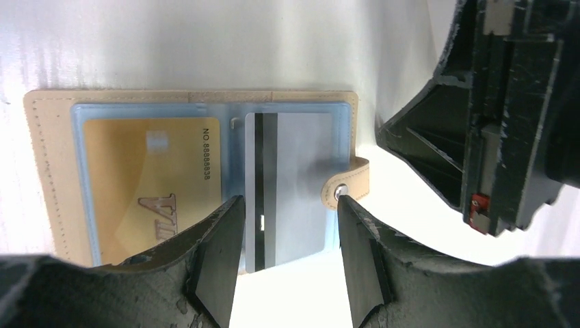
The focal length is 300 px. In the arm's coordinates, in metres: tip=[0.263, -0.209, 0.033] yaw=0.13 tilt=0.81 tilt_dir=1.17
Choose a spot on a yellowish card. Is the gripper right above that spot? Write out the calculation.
Yellowish card: pixel (152, 155)
Where the gripper would land: (279, 194)
Error right in the picture ~ -0.060 m
Error up in the picture ~ 0.026 m
Picture right, in the arm's axes = (cos(yaw), sin(yaw)) = (cos(0.13), sin(0.13)) = (0.992, 0.130)
Picture up, in the arm's axes = (-sin(yaw), cos(yaw)) = (-0.130, 0.992)
Move = error right * picture right + error up * picture up = -0.060 * (0.992, 0.130) + 0.026 * (-0.130, 0.992) = (-0.063, 0.018) m
Target = tip + move = (0.263, -0.209) + (-0.063, 0.018) = (0.200, -0.191) m
Distance to move = sqrt((-0.063)**2 + 0.018**2) = 0.066 m
Lined up (within 0.02 m)? 0.066 >= 0.02, so no
